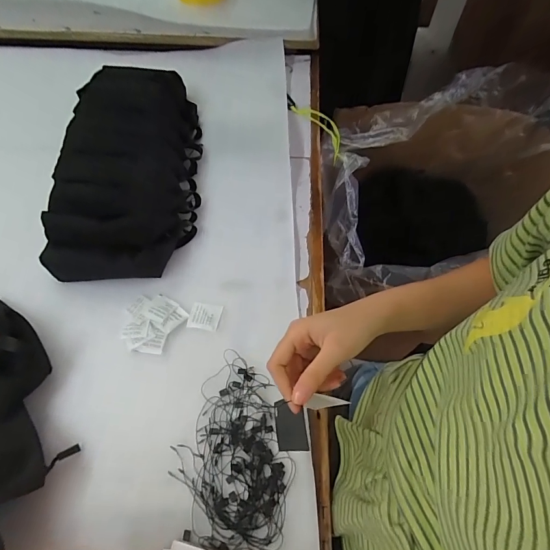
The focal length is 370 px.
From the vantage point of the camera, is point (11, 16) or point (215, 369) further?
point (11, 16)

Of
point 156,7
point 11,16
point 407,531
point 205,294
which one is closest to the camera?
point 407,531

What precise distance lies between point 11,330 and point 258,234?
35.7cm

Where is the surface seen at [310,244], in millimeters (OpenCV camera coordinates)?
(57, -49, 591)

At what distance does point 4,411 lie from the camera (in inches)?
17.21

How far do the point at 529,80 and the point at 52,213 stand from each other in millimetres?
1240

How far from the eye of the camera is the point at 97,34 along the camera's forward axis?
817 mm

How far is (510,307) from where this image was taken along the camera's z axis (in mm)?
280

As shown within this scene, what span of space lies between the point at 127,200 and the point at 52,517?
402 millimetres

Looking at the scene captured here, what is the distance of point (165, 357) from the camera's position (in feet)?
1.593

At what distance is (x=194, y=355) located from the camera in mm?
487

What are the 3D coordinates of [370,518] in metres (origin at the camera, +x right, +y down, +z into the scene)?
(0.091, 0.231, 0.348)

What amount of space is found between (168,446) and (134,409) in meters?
0.065

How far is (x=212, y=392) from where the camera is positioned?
46.2 cm

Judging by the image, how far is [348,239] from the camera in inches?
30.93

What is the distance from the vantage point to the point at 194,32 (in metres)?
0.809

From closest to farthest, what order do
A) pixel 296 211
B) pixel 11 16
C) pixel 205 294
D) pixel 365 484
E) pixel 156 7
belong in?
pixel 365 484, pixel 205 294, pixel 296 211, pixel 11 16, pixel 156 7

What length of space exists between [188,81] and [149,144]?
0.729 ft

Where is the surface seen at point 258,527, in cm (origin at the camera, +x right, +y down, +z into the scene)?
(-1.8, 26.8, 38.9)

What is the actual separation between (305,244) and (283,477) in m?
0.332

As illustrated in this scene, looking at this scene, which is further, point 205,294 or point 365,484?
point 205,294

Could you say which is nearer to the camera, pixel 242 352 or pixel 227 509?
pixel 227 509

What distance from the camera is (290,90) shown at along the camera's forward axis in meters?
0.825
